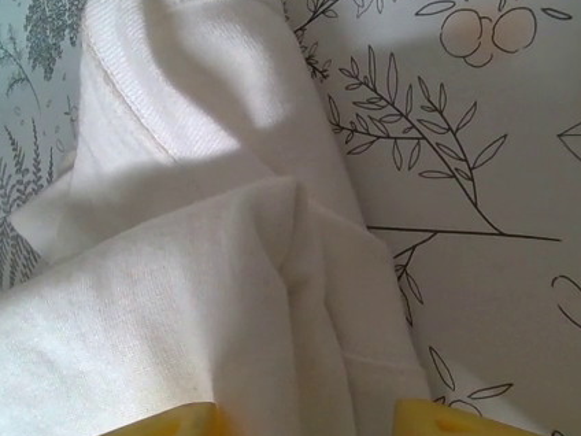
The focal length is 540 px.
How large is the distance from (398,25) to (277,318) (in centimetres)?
6.6

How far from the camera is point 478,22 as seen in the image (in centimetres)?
10.0

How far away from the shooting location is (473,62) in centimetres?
10.2

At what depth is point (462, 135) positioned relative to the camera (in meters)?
0.104

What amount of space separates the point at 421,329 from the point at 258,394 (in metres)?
0.040

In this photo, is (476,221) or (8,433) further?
(8,433)

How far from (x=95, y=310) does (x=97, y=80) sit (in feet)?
0.182

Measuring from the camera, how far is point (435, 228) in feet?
0.358

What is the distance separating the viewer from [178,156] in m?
0.123

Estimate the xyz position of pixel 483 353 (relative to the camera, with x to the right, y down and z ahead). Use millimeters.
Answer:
(37, 26, 103)

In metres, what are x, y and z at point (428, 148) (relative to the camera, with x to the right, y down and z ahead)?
(0.028, -0.014, 0.109)

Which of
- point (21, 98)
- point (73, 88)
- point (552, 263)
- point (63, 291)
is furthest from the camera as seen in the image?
point (21, 98)

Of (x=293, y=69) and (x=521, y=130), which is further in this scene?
(x=293, y=69)

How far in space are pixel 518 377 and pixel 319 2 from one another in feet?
0.308

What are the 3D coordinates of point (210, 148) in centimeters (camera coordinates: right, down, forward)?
(-1.8, -1.5, 11.8)

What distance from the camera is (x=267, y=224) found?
103mm

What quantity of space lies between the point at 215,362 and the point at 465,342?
0.049 metres

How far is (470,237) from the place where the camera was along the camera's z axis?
0.104 m

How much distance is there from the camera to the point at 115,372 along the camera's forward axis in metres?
0.109

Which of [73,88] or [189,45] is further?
[73,88]

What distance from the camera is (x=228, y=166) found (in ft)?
0.384

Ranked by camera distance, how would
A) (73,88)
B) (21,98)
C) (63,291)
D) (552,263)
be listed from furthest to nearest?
(21,98), (73,88), (63,291), (552,263)
